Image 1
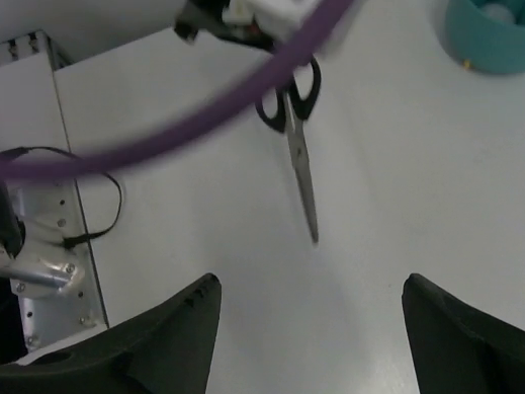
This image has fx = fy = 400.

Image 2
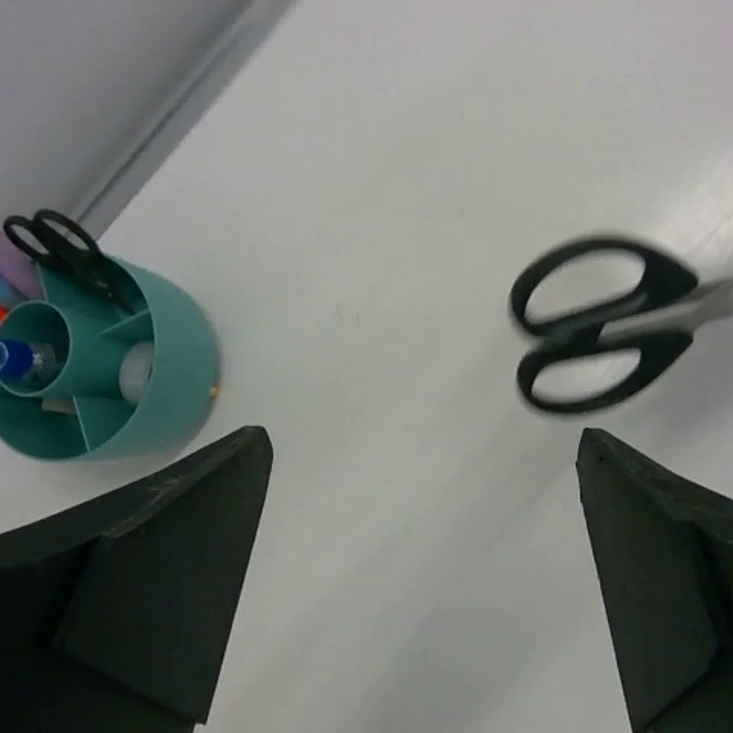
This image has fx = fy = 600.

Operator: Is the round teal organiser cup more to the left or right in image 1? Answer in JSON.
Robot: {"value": "right"}
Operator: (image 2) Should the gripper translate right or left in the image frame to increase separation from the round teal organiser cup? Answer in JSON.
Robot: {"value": "right"}
